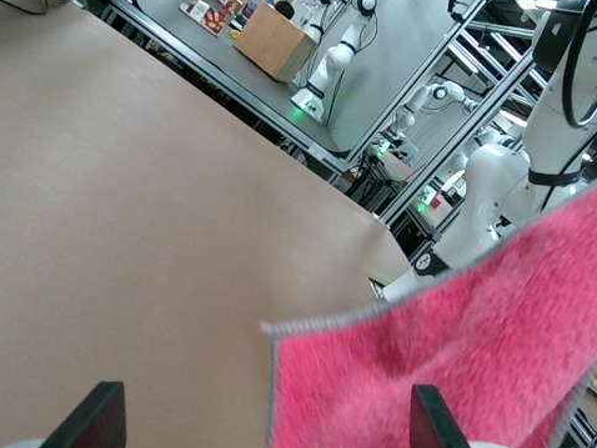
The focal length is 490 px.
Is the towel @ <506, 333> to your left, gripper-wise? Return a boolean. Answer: false
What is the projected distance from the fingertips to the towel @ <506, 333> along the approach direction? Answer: About 17 millimeters, forward only.
